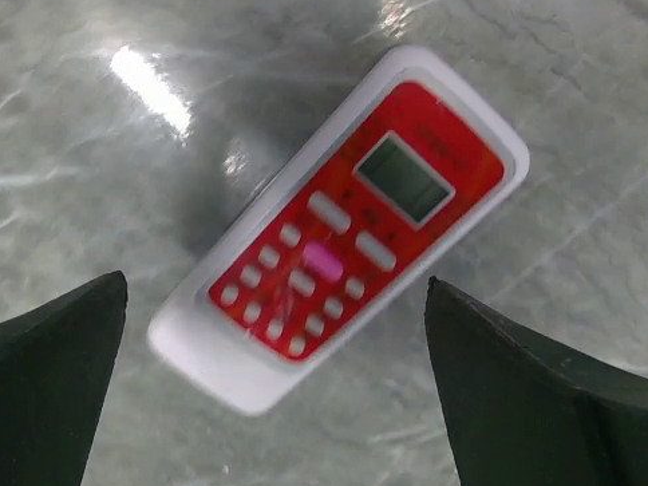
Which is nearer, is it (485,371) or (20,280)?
(485,371)

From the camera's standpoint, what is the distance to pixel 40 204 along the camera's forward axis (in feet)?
0.576

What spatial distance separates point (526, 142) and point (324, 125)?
64mm

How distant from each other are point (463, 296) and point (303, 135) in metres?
0.071

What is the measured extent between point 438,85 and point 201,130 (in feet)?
0.242

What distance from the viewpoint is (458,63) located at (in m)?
0.156

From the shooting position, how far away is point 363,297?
0.554 ft

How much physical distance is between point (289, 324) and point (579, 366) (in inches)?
3.95

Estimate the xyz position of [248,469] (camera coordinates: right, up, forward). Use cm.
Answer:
(-3.3, -9.7, 22.5)

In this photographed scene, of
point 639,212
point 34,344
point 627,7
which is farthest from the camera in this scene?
point 639,212

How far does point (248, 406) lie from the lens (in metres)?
0.190

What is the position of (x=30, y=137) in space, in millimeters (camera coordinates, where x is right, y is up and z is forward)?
(-97, 35, 166)

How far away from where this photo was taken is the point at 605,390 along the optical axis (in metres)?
0.076

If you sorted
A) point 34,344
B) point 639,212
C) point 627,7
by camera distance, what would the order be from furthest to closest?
point 639,212
point 627,7
point 34,344

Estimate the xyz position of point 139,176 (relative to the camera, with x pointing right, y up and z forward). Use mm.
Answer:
(-61, 22, 171)

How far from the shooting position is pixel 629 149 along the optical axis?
0.166m

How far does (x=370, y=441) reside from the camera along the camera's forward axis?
0.217 m

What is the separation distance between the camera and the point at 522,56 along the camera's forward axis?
155 mm

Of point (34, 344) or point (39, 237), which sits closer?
point (34, 344)

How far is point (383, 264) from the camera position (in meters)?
0.163

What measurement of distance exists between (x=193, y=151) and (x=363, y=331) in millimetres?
89

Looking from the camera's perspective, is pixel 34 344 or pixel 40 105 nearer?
pixel 34 344
